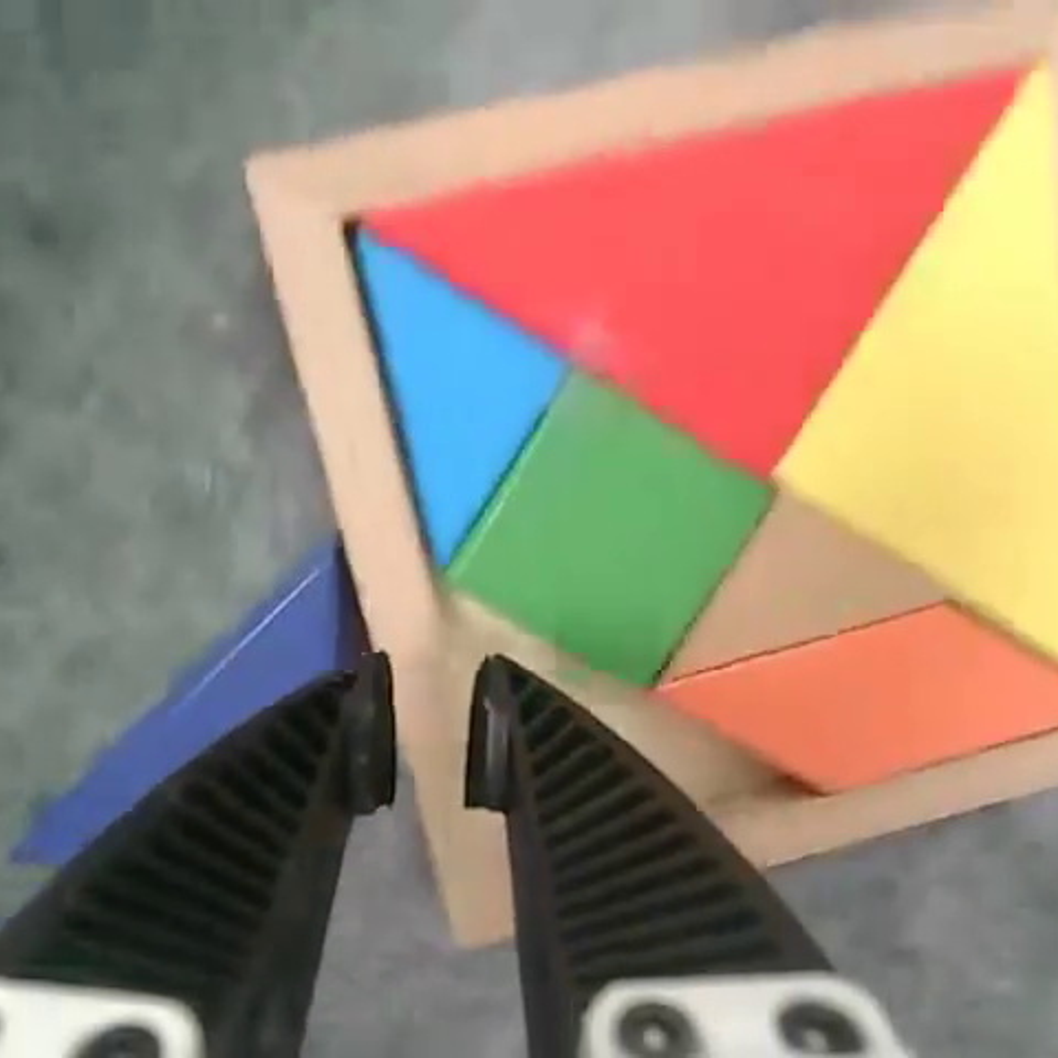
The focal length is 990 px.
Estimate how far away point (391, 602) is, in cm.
14.2
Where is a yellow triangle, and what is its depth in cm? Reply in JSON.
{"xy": [946, 441], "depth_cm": 14.6}
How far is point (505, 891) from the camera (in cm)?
15.8
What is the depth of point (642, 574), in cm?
14.5
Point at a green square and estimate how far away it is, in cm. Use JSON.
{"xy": [613, 527], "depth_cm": 14.4}
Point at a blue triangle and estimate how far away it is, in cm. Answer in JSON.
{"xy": [472, 380], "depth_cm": 13.7}
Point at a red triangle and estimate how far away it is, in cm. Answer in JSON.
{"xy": [710, 270], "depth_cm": 13.8}
